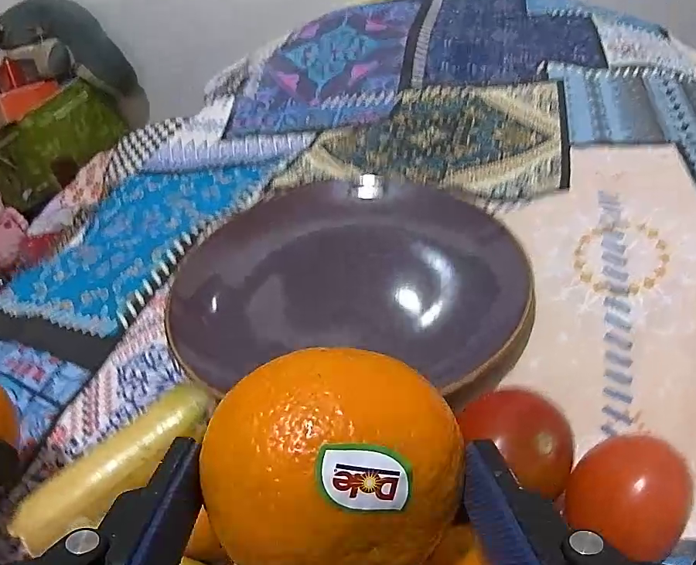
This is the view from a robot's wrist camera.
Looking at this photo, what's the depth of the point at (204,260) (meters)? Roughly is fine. 0.28 m
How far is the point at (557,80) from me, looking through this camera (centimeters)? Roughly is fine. 40 cm
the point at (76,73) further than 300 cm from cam no
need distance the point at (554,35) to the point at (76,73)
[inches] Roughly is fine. 59 in
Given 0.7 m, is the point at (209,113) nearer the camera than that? yes
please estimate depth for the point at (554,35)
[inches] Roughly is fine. 18 in
